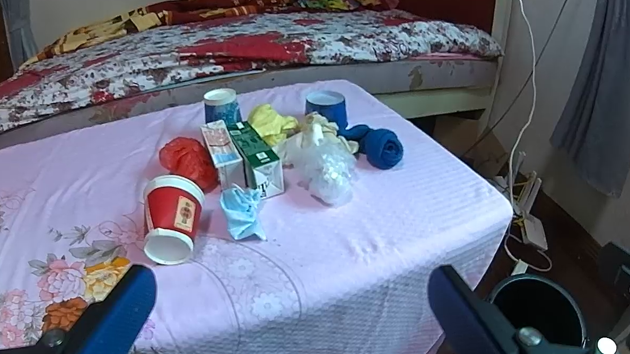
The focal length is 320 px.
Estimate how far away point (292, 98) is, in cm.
68.3
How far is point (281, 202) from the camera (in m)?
0.408
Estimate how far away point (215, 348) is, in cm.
28.4
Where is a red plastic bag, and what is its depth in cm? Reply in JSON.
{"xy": [185, 157], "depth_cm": 42.1}
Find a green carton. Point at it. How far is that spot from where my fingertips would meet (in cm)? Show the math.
Where the fingertips would meet: at (289, 258), depth ≈ 13.1 cm
Green carton: at (264, 171), depth ≈ 39.3 cm
Forward = object depth - fingertip depth = 39.3 - 13.1 = 26.2 cm
Right of the fingertips ≈ -3.1 cm
Down from the fingertips ≈ -3.8 cm
Distance = √(forward² + right² + down²) = √(26.2² + (-3.1)² + (-3.8)²) = 26.7 cm
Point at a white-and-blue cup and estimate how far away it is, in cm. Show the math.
Position in the image: (220, 102)
Edges: (204, 107), (238, 105)
Span in pixels = √((238 - 204)² + (107 - 105)²) = 34 px
Physical span ≈ 5.4 cm
Distance from the camera = focal length · physical span / span in pixels = 320 · 5.4 / 34 = 50.8 cm
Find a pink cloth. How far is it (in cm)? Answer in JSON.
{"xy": [259, 339], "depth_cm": 29.6}
